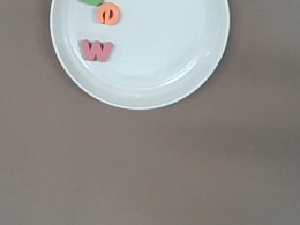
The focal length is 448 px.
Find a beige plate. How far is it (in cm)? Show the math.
Location: (166, 60)
Edges: (50, 21), (230, 21)
Apparent size = 230 − 50 = 180 px
True size ≈ 20.0 cm
Distance = focal length × true size ÷ apparent size = 448 × 20.0 ÷ 180 = 49.8 cm
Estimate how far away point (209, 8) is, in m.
0.500
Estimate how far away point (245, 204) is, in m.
0.590
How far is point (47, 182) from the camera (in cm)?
59.2
